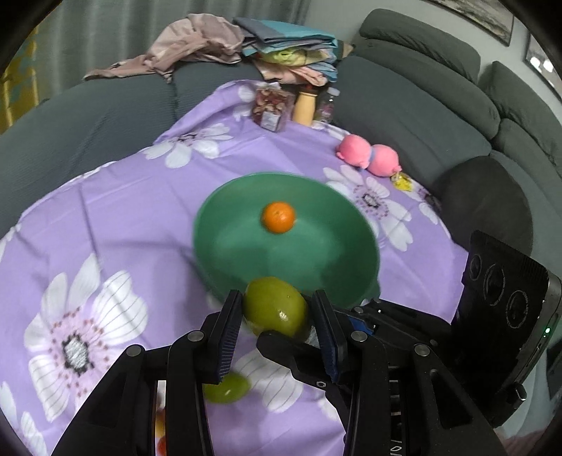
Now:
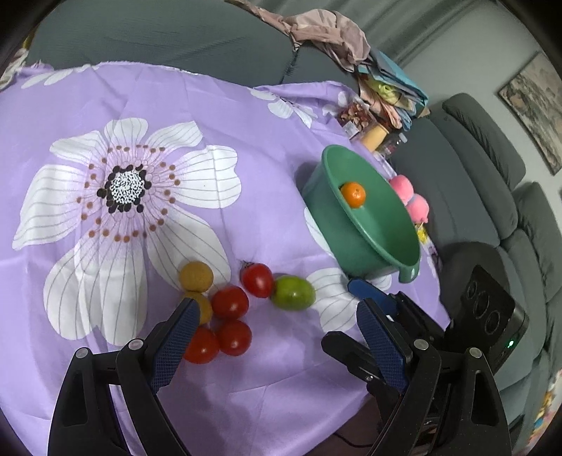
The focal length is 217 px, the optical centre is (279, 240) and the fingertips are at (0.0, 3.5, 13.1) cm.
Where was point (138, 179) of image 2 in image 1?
[79, 343]
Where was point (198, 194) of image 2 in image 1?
[119, 331]
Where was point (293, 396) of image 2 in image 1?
out of view
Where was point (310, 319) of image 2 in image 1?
[256, 400]
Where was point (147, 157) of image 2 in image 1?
[73, 323]
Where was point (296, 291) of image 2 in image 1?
[228, 387]
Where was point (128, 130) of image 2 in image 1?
[55, 300]
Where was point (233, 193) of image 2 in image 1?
[142, 314]
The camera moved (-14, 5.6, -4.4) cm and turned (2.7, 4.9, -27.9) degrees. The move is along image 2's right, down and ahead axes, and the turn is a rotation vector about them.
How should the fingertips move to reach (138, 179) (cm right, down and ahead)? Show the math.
Match in image 1: (79, 343)
Lens distortion: too large to triangulate
Estimated depth ≈ 16.2 cm
Right of the camera ≈ -13.0 cm
Down from the camera ≈ -5.6 cm
Offset = (right, down, depth) − fingertips = (-13.0, -5.6, 16.2) − (0.0, 3.5, 13.1) = (-13.0, -9.1, 3.1) cm
Would closing now pinch that exact spot? no
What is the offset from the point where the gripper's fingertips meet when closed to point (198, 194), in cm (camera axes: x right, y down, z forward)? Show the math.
Match in image 1: (119, 331)
Lens distortion: too large to triangulate
Estimated depth ≈ 20.0 cm
Right of the camera ≈ -8.0 cm
Down from the camera ≈ -4.6 cm
Offset = (right, down, depth) − fingertips = (-8.0, -4.6, 20.0) − (0.0, 3.5, 13.1) = (-8.0, -8.1, 6.9) cm
Would closing now pinch that exact spot? no
